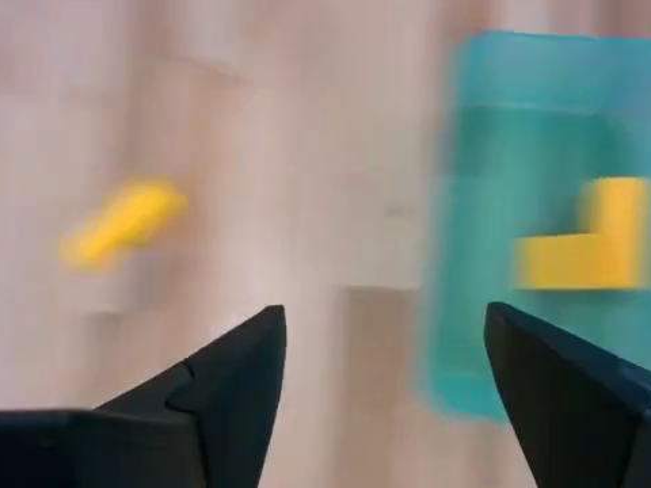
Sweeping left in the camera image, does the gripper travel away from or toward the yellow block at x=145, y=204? Toward
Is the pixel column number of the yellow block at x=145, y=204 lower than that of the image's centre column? Yes
